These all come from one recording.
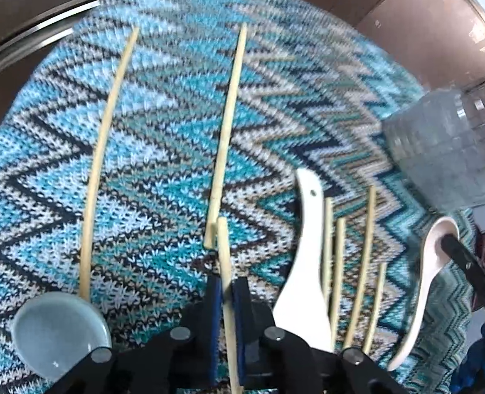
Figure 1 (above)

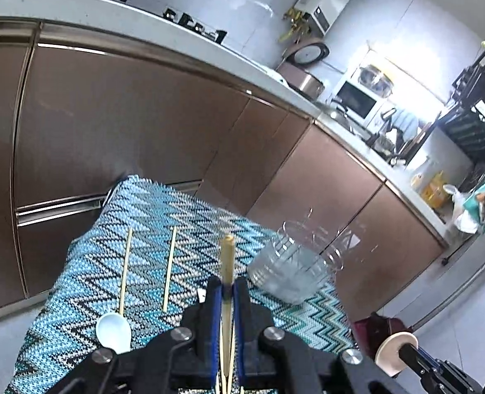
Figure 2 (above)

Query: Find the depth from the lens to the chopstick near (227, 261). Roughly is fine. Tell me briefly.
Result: The depth at the chopstick near (227, 261) is 13 cm.
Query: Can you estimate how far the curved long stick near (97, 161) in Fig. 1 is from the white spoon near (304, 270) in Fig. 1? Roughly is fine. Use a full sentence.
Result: The straight-line distance between the white spoon near (304, 270) in Fig. 1 and the curved long stick near (97, 161) in Fig. 1 is 13 cm.
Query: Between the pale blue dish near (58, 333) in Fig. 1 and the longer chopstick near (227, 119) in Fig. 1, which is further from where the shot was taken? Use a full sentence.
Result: Measured from the camera, the farther of the longer chopstick near (227, 119) in Fig. 1 and the pale blue dish near (58, 333) in Fig. 1 is the longer chopstick.
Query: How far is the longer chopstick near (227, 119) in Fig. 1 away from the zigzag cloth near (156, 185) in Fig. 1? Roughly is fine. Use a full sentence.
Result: The longer chopstick near (227, 119) in Fig. 1 and the zigzag cloth near (156, 185) in Fig. 1 are 6 cm apart.
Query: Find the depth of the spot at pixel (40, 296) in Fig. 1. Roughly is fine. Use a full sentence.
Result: From the look of it, the spot at pixel (40, 296) in Fig. 1 is 8 cm from the camera.
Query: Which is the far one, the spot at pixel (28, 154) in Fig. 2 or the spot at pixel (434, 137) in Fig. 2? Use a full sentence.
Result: Of the spot at pixel (28, 154) in Fig. 2 and the spot at pixel (434, 137) in Fig. 2, the camera is farther from the spot at pixel (434, 137) in Fig. 2.
